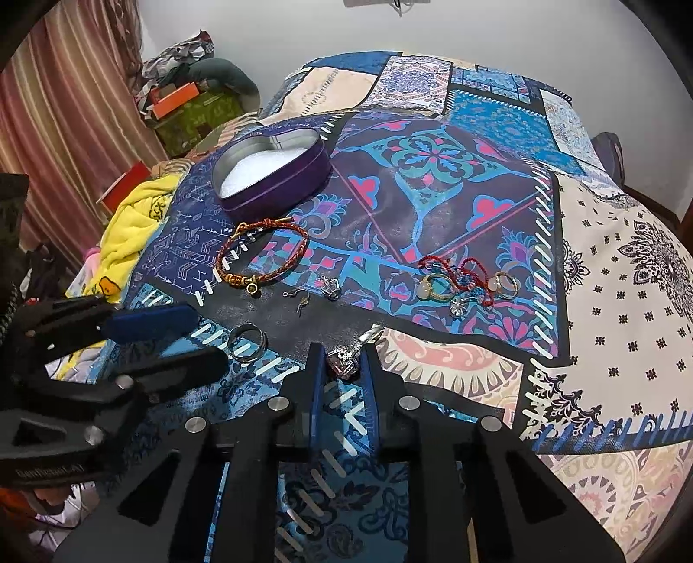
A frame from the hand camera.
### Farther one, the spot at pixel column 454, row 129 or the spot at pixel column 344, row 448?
spot at pixel column 454, row 129

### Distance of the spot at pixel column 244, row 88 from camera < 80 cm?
no

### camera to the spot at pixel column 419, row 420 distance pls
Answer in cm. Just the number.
6.8

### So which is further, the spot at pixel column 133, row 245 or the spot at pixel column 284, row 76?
spot at pixel column 284, row 76

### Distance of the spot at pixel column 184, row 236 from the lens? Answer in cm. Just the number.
20.1

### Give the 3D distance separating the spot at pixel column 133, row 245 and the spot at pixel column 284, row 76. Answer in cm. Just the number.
144.2

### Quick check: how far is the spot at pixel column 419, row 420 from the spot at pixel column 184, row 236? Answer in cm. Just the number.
22.0

